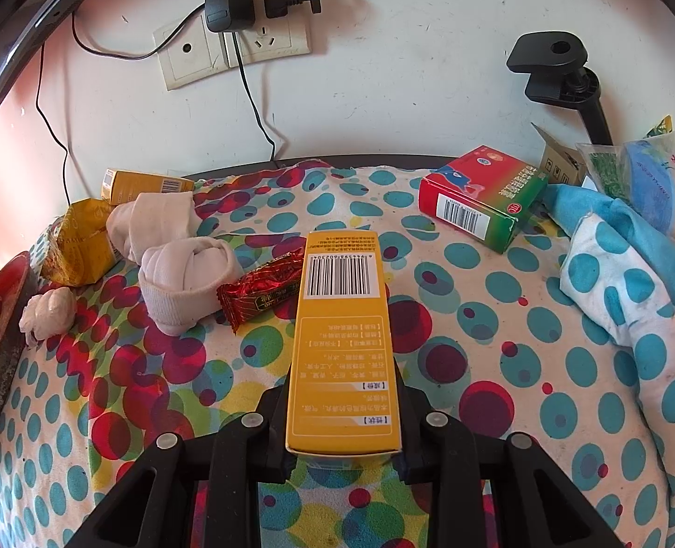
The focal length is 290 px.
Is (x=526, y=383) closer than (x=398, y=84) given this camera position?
Yes

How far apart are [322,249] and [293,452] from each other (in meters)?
0.075

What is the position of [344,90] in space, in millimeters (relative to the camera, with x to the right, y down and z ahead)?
(4, -149, 201)

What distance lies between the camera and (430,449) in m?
0.066

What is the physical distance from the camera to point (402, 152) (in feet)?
0.778

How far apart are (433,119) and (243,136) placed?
16.9cm

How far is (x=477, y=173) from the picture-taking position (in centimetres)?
18.3

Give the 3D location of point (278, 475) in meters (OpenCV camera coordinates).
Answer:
(-0.016, 0.054, 0.062)

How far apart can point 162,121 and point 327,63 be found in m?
0.172

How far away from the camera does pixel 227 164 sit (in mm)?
260

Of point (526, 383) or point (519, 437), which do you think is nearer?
point (519, 437)

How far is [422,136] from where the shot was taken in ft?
0.731

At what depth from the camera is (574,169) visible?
0.628 ft

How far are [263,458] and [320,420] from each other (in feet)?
0.064

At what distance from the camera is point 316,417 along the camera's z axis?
0.234 feet

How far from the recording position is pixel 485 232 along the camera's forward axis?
0.546 ft

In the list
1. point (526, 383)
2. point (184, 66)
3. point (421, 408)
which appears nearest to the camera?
point (421, 408)

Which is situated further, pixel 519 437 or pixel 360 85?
pixel 360 85

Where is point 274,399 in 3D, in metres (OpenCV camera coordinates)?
(-0.022, 0.042, 0.090)

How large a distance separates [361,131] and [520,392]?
0.225m

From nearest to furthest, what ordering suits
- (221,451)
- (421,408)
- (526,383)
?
(221,451) → (421,408) → (526,383)

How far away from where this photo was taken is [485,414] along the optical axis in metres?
0.105

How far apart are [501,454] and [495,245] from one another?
0.455 ft
